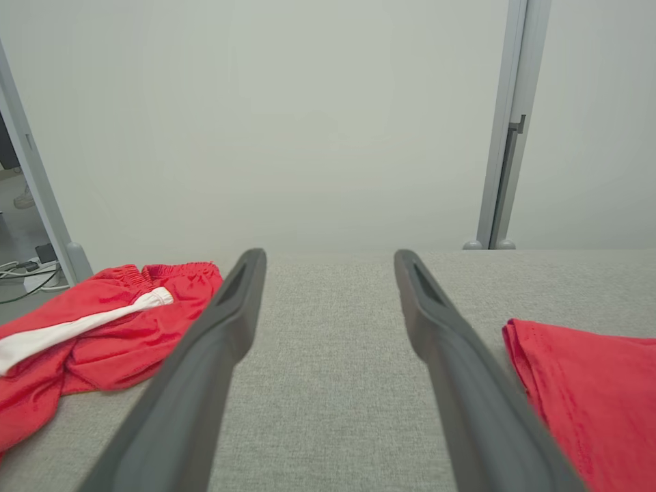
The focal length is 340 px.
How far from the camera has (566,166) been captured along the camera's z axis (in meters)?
0.63

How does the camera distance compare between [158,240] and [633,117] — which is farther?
[158,240]

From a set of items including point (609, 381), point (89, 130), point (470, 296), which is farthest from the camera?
point (89, 130)

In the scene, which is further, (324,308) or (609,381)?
(324,308)

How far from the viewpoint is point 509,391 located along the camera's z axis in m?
0.06

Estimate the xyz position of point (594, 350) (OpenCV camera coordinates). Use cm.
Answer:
(17.6, 6.9, 21.0)

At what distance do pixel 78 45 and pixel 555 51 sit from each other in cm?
88.4

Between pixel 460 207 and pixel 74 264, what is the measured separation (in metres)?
0.96

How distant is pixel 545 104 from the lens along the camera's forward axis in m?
0.58

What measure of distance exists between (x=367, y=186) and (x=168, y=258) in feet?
1.70

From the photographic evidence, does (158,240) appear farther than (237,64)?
Yes

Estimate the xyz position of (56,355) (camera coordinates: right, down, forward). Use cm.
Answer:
(-21.9, 8.9, 27.2)

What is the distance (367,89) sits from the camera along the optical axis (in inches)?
23.91

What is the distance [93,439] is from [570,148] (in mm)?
805

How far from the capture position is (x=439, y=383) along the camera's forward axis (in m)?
0.07

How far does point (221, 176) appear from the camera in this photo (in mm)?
717

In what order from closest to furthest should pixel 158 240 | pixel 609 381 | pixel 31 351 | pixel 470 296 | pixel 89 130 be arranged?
1. pixel 609 381
2. pixel 31 351
3. pixel 470 296
4. pixel 89 130
5. pixel 158 240

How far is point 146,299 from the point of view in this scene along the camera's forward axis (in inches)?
12.84

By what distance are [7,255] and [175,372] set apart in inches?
69.14

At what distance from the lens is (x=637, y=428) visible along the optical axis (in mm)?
167

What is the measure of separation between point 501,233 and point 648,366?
22.00 inches

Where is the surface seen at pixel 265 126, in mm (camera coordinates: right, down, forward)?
(-122, -237, 659)

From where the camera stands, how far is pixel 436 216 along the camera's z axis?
2.305ft
